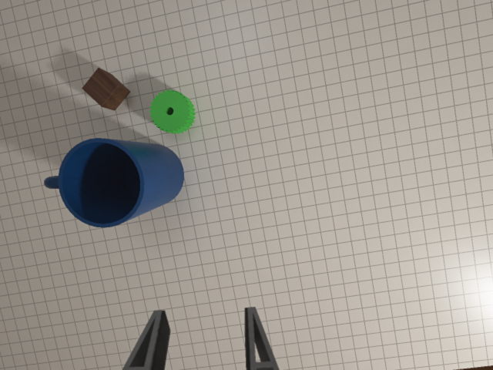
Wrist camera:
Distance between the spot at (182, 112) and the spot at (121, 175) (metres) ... 0.09 m
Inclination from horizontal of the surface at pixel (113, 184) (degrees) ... 90°
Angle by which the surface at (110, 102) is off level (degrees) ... 89°
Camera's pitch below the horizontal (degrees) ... 83°
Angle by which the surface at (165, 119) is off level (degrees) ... 0°
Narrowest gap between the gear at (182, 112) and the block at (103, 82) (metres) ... 0.03 m
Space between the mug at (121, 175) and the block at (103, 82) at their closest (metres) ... 0.05 m
